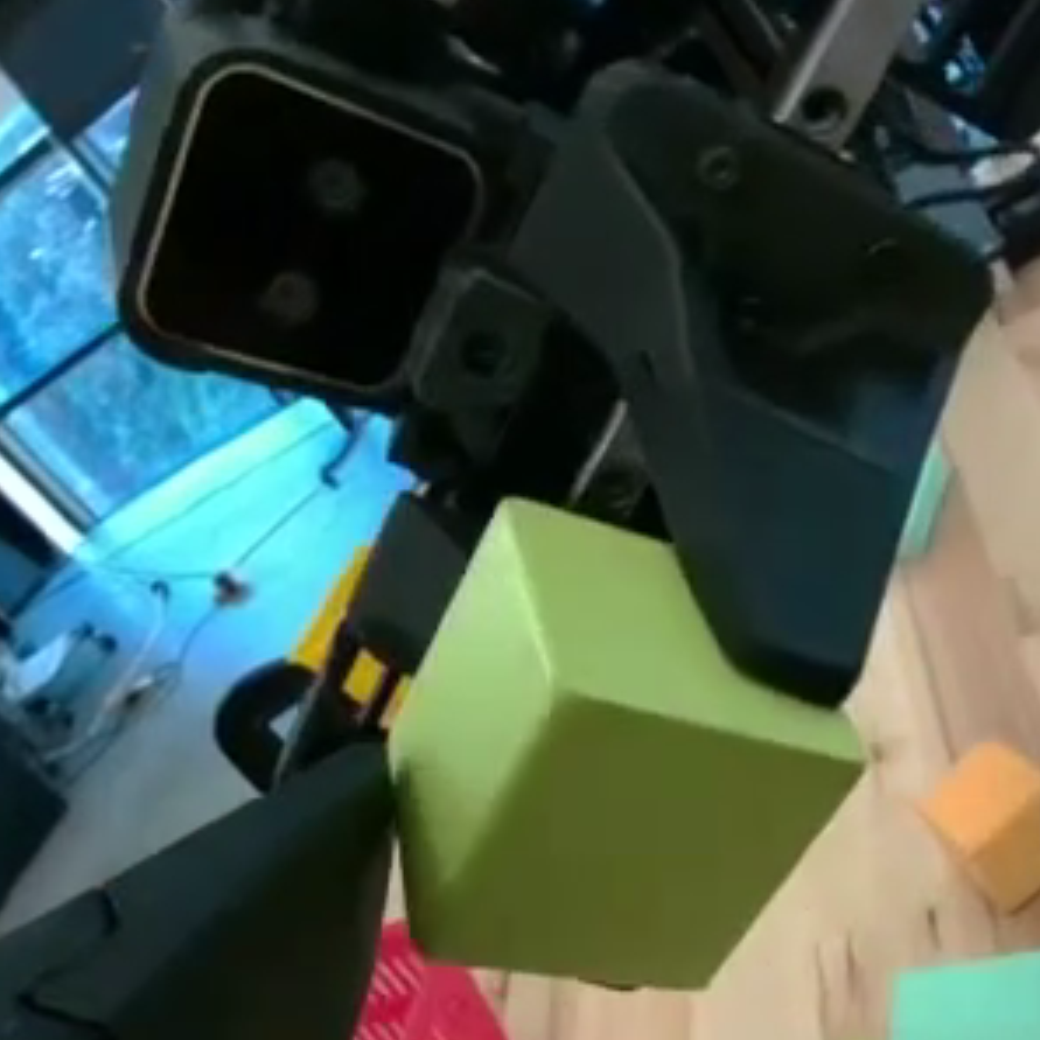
Query: With x set to the lime green block near column 625, row 782's center column, would img[:, :x] contain the orange block near column 992, row 800's center? Format: JSON
Result: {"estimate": "no"}
Query: Would denying that the lime green block near column 625, row 782 is to the right of the orange block near column 992, row 800 be a mistake? Format: JSON
Result: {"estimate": "no"}
Query: If the lime green block near column 625, row 782 is ranked as more distant from the camera than the orange block near column 992, row 800, is that ranking correct or wrong? Format: JSON
Result: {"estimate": "wrong"}
Query: If a depth cutoff kept only the closer of the orange block near column 992, row 800 and the lime green block near column 625, row 782, would the orange block near column 992, row 800 be kept? Format: JSON
Result: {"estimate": "no"}
